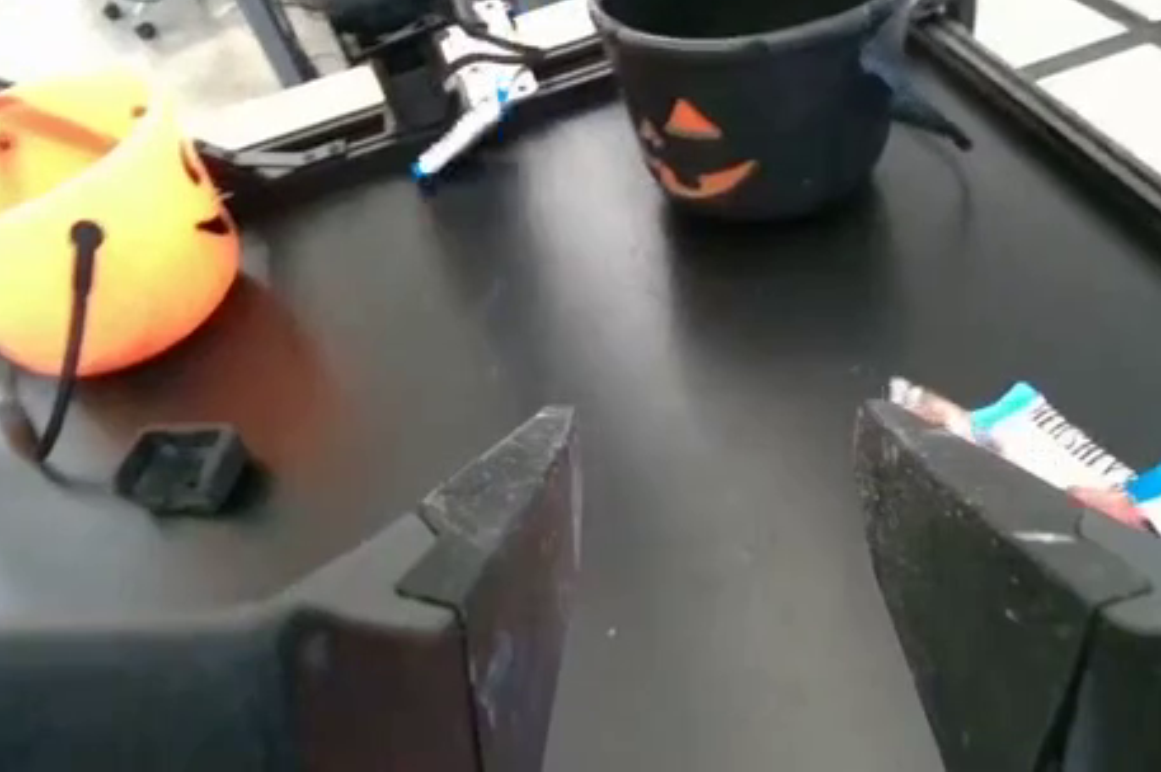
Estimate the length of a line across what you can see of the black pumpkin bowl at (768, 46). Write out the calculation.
True span ≈ 14.7 cm
Edge pixels: (621, 90), (905, 33)
Span in the image = √((905 - 621)² + (90 - 33)²) = 290 px
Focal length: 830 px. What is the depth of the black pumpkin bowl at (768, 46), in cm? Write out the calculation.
Distance from the camera = focal length · true span / span in the image = 830 · 14.7 / 290 = 42.1 cm
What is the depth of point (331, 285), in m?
0.536
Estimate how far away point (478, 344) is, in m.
0.473
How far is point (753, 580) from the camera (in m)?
0.345
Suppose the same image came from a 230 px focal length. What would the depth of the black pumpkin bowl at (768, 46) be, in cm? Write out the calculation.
Distance from the camera = focal length · true span / span in the image = 230 · 14.7 / 290 = 11.7 cm
